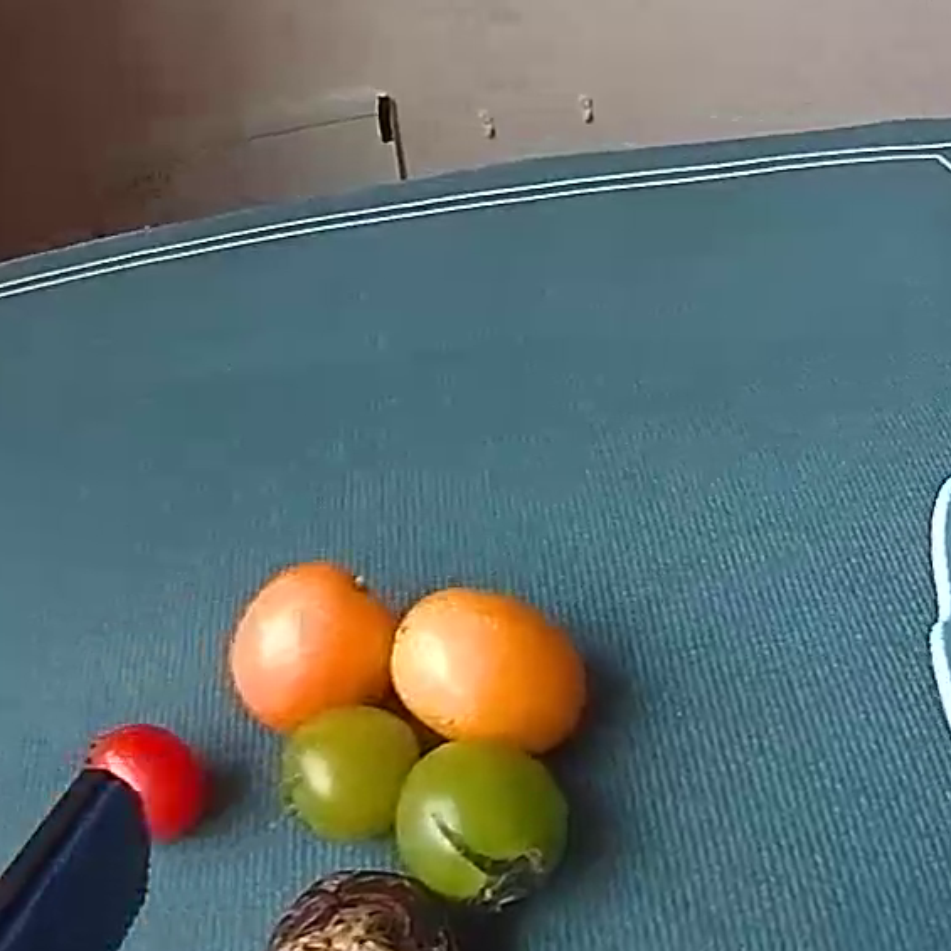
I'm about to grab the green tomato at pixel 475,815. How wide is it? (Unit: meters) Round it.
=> 0.03 meters
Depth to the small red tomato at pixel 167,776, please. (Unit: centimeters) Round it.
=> 21 centimeters
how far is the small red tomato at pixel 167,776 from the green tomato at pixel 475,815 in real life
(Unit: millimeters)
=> 73 millimeters
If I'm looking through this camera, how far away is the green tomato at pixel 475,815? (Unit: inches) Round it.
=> 8 inches
